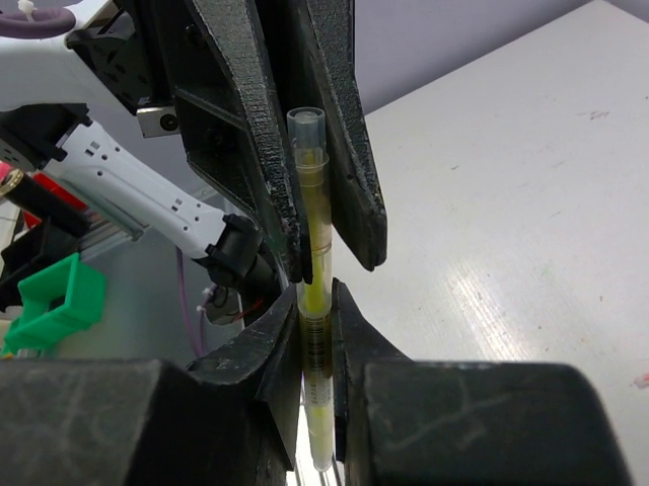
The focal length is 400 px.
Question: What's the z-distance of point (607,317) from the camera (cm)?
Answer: 44.0 cm.

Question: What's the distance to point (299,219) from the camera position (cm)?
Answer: 7.7 cm.

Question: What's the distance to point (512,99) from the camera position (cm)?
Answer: 66.1 cm.

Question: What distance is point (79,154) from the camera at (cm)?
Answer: 41.2 cm.

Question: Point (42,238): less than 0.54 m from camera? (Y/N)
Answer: N.

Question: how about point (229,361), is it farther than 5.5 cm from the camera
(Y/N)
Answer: Y.

